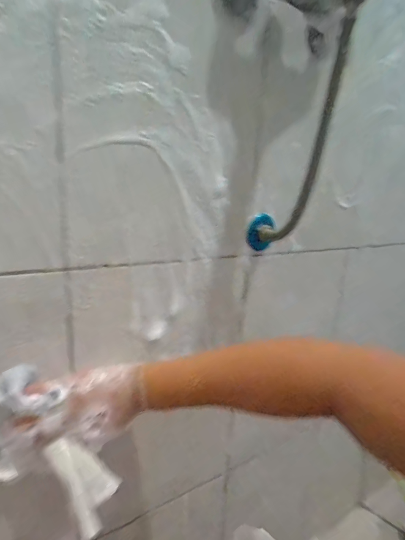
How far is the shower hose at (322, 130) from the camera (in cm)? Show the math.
Endpoints: (355, 16), (264, 241)
True span ~ 30.8 cm
Apparent span = sqrt((355 - 264)**2 + (241 - 16)**2) = 243 px
Focal length ~ 310 px
Distance = focal length * true span / apparent span = 310 * 30.8 / 243 = 39.3 cm
